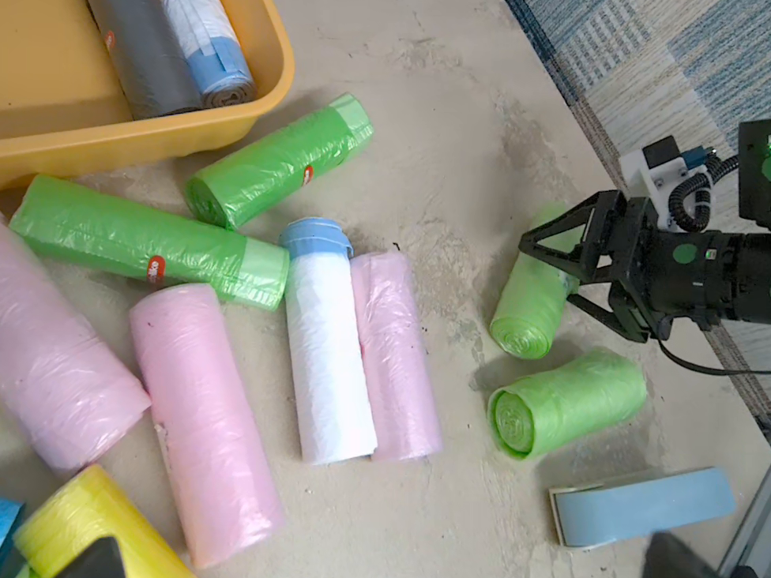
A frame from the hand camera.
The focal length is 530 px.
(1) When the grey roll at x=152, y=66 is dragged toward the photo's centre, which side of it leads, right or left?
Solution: right
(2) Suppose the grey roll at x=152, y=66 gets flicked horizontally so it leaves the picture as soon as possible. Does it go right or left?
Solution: left
